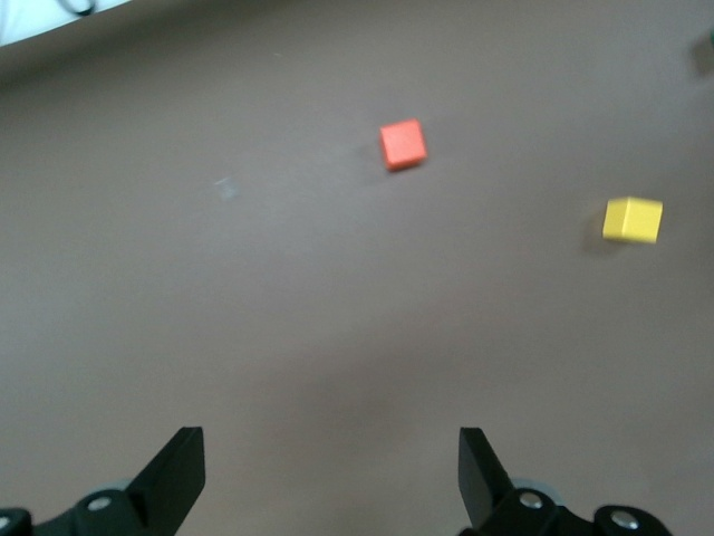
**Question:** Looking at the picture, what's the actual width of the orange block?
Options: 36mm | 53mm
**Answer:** 53mm

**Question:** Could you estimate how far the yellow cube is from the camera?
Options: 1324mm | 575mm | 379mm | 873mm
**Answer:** 575mm

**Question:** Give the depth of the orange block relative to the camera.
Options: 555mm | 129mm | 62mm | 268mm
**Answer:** 555mm

